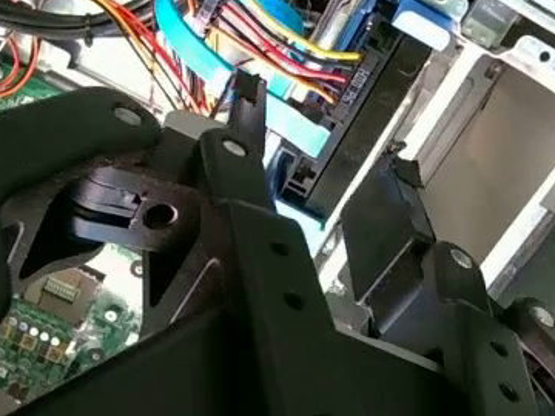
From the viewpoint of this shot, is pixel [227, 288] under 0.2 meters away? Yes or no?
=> Yes
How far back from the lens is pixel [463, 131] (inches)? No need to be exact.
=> Roughly 14 inches
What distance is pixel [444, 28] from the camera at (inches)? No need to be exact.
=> Roughly 7 inches
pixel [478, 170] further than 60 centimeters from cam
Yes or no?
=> No
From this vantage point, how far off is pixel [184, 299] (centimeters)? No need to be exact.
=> Roughly 10 centimeters
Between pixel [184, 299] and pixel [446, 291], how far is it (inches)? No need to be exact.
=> Roughly 2 inches
